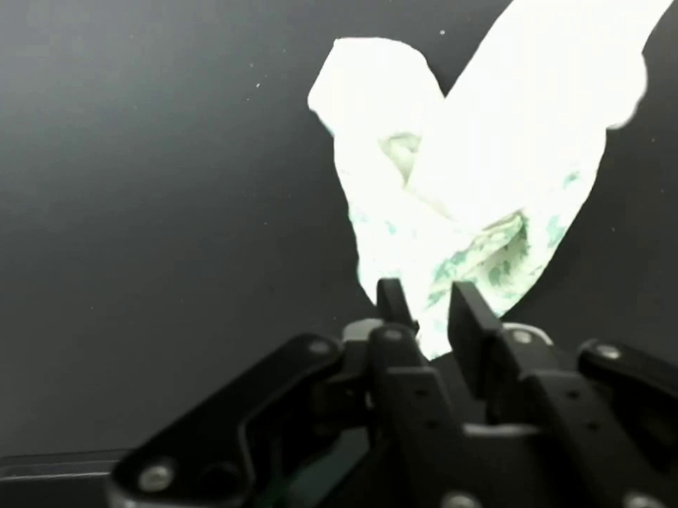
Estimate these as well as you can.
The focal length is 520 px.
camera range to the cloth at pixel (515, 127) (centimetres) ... 29.0
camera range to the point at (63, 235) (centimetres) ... 42.3
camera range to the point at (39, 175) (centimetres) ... 40.9
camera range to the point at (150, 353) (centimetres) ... 44.6
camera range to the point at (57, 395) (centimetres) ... 48.8
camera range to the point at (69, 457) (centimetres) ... 51.0
